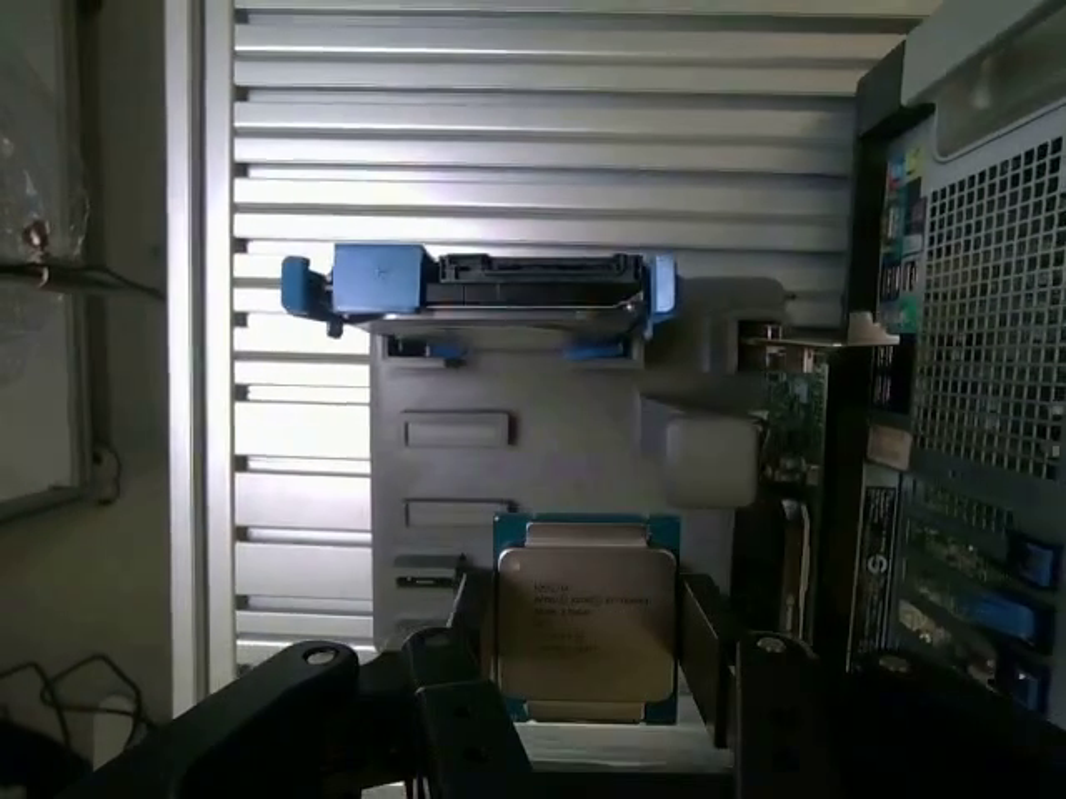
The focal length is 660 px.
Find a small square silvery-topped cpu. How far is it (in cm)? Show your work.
Location: (587, 583)
Endpoints: (583, 720), (587, 515)
Apparent size = √((587 - 583)² + (720 - 515)²) = 205 px
True size ≈ 4.5 cm
Distance = focal length · true size / apparent size = 660 · 4.5 / 205 = 14.5 cm
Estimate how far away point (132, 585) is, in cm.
123.7
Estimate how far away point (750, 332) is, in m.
0.305
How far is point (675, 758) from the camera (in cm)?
35.2
